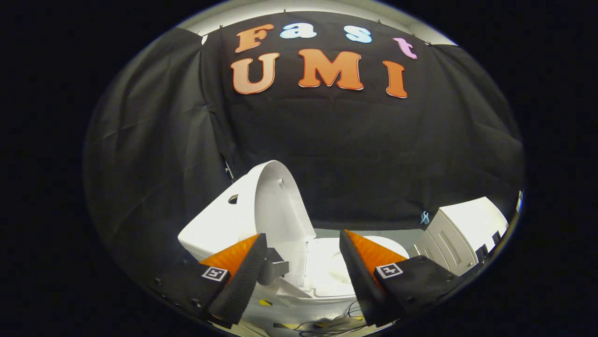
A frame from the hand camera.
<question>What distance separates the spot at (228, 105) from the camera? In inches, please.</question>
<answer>About 36.6 in.</answer>
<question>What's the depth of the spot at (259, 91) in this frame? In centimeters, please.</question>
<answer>About 84.8 cm.</answer>
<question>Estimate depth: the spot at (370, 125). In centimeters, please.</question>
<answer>About 87.1 cm.</answer>
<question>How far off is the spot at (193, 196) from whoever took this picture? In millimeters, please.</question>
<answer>About 844 mm.</answer>
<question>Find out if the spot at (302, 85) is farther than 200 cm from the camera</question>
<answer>No.</answer>
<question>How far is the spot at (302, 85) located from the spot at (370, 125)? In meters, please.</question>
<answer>About 0.518 m.</answer>
